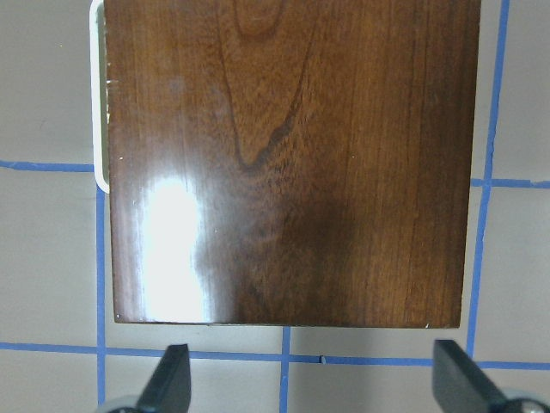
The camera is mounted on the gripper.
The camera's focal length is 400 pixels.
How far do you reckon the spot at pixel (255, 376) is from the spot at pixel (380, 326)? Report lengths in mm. Roughly 278 millimetres.
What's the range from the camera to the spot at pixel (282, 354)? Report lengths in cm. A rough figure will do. Roughly 52 centimetres.
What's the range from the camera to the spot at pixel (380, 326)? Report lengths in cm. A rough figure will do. Roughly 31 centimetres.
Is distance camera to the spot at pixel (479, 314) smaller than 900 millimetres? Yep.
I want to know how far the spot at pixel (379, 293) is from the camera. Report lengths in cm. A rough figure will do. Roughly 30 centimetres.
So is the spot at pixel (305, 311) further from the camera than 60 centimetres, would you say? Nope.
